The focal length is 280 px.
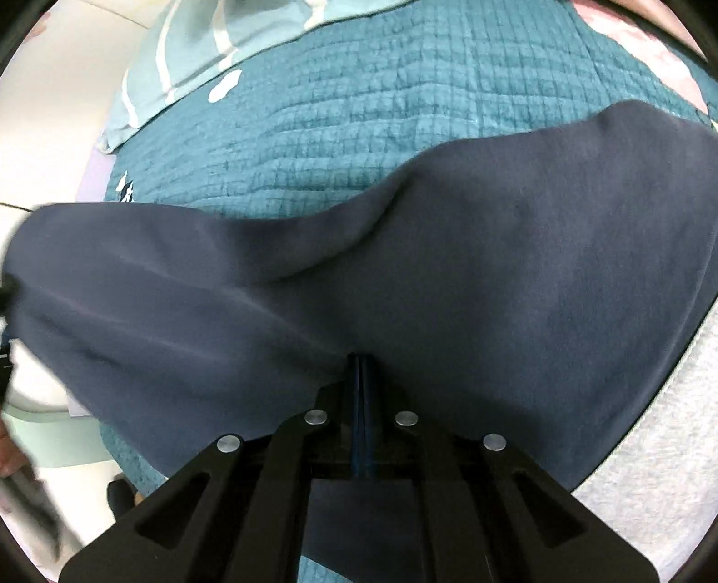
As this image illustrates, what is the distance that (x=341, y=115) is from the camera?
0.096m

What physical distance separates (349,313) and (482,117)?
0.084 metres

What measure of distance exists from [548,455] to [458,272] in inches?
2.97

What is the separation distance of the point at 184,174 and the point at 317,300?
140mm

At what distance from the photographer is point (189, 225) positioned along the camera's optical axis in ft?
0.407

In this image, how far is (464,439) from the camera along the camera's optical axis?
6.9 cm

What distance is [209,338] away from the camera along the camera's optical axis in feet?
0.400

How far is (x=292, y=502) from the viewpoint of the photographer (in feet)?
0.151

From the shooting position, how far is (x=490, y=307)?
79 millimetres

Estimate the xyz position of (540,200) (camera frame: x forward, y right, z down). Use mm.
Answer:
(69, 55, -28)

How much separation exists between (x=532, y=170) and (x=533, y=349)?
0.056 meters

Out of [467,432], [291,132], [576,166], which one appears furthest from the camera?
[291,132]

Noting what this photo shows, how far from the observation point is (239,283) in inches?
4.59

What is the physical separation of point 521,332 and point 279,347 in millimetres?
91

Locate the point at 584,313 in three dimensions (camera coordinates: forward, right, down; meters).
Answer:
(0.066, 0.070, 0.007)

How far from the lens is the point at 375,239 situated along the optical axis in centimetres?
9.2

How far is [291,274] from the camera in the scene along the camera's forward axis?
4.23 inches

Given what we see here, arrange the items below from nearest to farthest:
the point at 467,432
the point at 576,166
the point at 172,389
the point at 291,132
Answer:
1. the point at 576,166
2. the point at 467,432
3. the point at 291,132
4. the point at 172,389

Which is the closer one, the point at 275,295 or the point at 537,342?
the point at 537,342

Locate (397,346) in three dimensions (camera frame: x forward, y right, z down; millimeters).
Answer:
(95, 13, 19)

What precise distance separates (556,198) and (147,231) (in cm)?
19.7

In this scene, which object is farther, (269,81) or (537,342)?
(269,81)

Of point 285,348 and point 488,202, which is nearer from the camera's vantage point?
point 488,202
